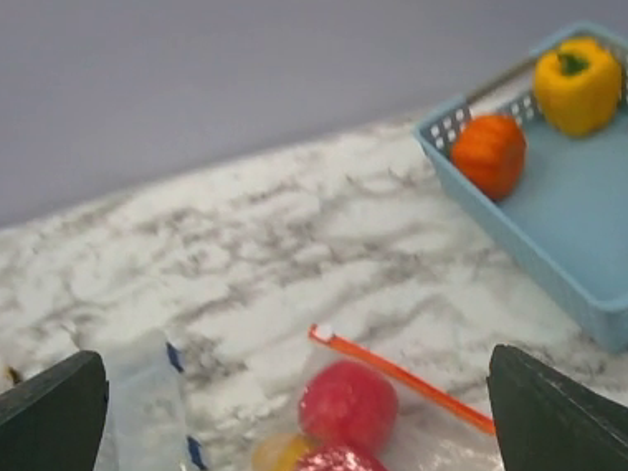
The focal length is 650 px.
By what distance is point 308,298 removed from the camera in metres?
0.676

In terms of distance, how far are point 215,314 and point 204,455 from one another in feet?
0.544

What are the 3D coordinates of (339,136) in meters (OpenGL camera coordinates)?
(0.033, 0.125, -0.839)

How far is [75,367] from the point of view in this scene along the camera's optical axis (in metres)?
0.129

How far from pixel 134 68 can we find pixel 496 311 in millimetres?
520

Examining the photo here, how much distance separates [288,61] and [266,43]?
0.033 m

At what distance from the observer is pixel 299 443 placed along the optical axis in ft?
1.589

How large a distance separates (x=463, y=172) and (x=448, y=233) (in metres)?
0.066

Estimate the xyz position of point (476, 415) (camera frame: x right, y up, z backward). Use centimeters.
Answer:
(12.3, -13.7, -48.3)

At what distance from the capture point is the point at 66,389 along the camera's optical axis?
0.123 metres

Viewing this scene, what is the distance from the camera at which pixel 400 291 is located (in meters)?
0.634

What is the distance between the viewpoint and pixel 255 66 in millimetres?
793

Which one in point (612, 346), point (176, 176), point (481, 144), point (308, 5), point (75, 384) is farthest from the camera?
point (176, 176)

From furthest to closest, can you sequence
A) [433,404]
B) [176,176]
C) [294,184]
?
[176,176] → [294,184] → [433,404]

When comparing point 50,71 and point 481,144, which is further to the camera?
point 50,71

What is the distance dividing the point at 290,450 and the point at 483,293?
0.766 feet

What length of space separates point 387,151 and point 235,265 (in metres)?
0.225

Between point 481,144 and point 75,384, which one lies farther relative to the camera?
point 481,144

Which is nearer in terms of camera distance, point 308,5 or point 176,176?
point 308,5

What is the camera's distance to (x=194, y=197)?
0.877 meters

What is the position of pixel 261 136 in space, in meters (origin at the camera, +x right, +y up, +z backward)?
(-0.069, 0.130, -0.870)

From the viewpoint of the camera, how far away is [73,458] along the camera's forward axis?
0.408 ft

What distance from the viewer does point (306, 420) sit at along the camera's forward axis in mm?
496
